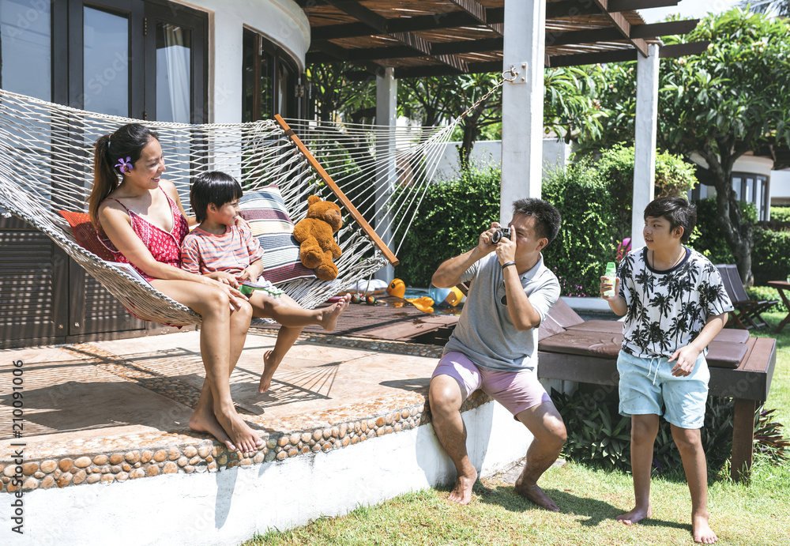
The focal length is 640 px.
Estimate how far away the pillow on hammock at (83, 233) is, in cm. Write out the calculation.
Endpoints: (58, 212), (115, 261)
Physical size ≈ 30.1 cm
Apparent size = √((115 − 58)² + (261 − 212)²) = 75 px
Depth = focal length × physical size / apparent size = 640 × 30.1 / 75 = 256.9 cm
